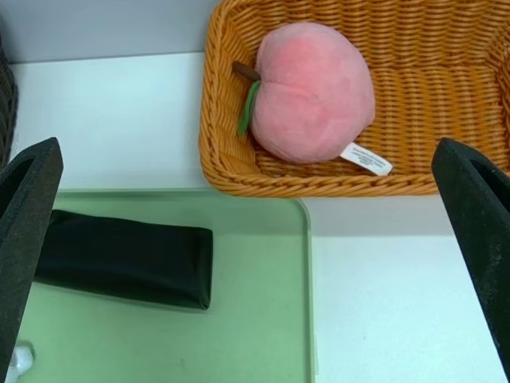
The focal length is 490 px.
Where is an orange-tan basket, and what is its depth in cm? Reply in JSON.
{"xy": [468, 39], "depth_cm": 44.5}
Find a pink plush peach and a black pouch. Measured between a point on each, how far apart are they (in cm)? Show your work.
Pink plush peach: at (314, 107), depth ≈ 38.3 cm
Black pouch: at (120, 257), depth ≈ 41.5 cm
Difference across the image ≈ 20.0 cm
Depth difference = 41.5 − 38.3 = 3.2 cm
Straight-line distance = √(difference across the image² + depth difference²) = √(20.0² + 3.2²) = 20.3 cm
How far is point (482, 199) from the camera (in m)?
0.098
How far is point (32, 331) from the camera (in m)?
0.445
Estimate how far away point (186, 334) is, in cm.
42.0
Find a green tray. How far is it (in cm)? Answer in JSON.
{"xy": [147, 366], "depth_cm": 41.5}
